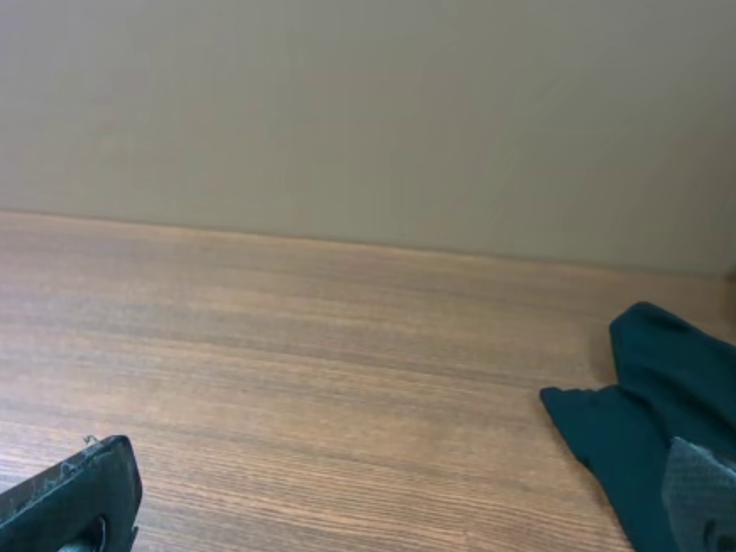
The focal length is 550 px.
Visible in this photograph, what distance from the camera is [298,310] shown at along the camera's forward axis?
1.680 feet

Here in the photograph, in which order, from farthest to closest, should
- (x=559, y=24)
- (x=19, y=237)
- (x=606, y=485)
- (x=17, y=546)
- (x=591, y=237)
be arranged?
(x=19, y=237)
(x=591, y=237)
(x=559, y=24)
(x=606, y=485)
(x=17, y=546)

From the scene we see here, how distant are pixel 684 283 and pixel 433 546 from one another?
1.393ft

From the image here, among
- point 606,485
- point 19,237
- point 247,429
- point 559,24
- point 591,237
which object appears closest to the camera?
point 606,485

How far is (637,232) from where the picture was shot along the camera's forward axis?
570 mm

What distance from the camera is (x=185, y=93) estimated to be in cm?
61.0

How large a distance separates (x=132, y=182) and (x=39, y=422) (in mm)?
368

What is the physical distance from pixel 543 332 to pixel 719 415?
165mm

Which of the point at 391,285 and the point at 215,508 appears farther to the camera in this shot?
the point at 391,285

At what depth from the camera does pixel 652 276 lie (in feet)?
1.87

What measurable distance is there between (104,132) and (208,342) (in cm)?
33.8

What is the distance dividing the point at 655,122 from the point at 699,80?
0.172 feet

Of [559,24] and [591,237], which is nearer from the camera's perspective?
[559,24]

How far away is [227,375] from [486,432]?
0.647ft

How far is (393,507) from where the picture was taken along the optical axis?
0.31 meters

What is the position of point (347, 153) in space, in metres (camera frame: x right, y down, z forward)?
(-0.021, -0.134, 0.600)

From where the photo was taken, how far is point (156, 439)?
367 millimetres

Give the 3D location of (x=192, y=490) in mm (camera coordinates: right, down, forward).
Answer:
(-101, 124, 330)

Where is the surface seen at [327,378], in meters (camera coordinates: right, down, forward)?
(-0.029, 0.077, 0.421)

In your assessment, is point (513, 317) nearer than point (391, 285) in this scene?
Yes

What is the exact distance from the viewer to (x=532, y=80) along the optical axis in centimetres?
52.2

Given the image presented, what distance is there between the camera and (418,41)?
52.9 cm

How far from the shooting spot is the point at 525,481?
0.33 metres
